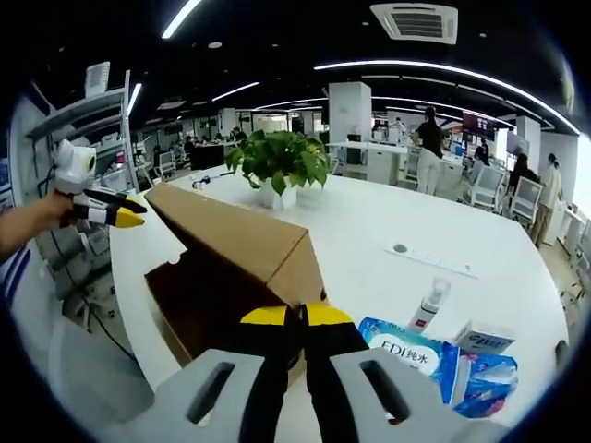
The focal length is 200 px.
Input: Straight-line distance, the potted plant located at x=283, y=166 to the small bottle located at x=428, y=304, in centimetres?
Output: 55.1 cm
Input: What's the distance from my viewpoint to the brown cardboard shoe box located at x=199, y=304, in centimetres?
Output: 31.1 cm
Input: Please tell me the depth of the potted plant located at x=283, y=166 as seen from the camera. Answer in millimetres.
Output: 616 mm
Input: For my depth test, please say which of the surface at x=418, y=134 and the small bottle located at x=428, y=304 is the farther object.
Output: the surface at x=418, y=134
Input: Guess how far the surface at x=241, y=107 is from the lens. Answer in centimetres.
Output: 576.7 cm
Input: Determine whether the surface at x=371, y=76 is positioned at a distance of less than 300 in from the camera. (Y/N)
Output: Y
